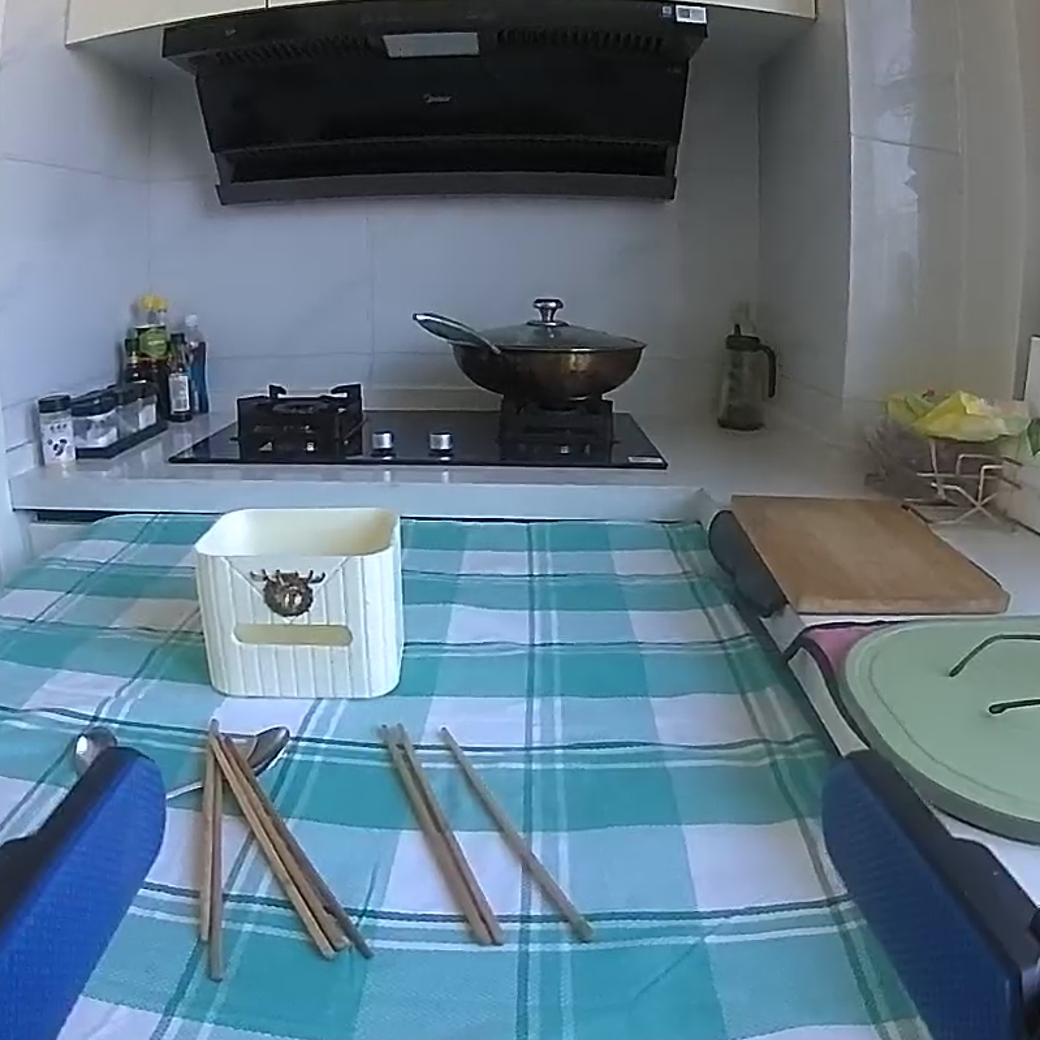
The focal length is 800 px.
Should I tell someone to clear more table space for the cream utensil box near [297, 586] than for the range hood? no
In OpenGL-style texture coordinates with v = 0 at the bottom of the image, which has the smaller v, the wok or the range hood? the wok
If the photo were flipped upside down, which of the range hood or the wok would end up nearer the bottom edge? the range hood
